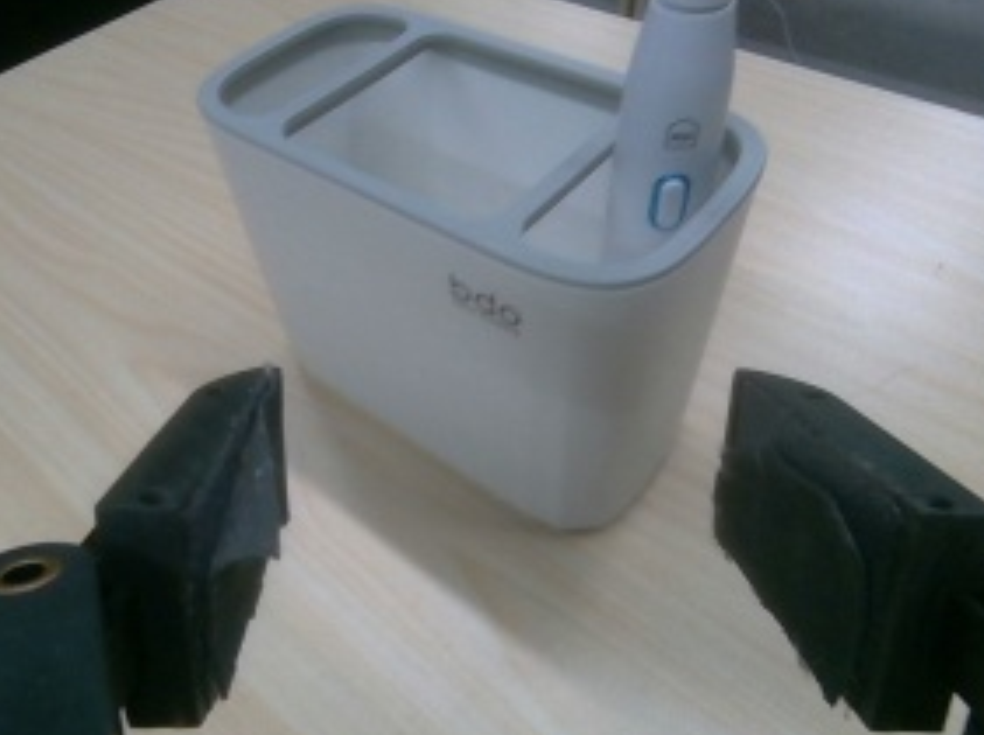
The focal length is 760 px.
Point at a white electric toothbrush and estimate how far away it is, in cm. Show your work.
Pixel: (677, 78)
Opposite edges: (625, 96), (726, 110)
Span in pixels = √((726 − 625)² + (110 − 96)²) = 102 px
True span ≈ 2.1 cm
Depth = focal length × true span / span in pixels = 760 × 2.1 / 102 = 15.6 cm
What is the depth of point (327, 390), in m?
0.289
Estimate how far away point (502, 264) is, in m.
0.163
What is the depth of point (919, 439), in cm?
25.6
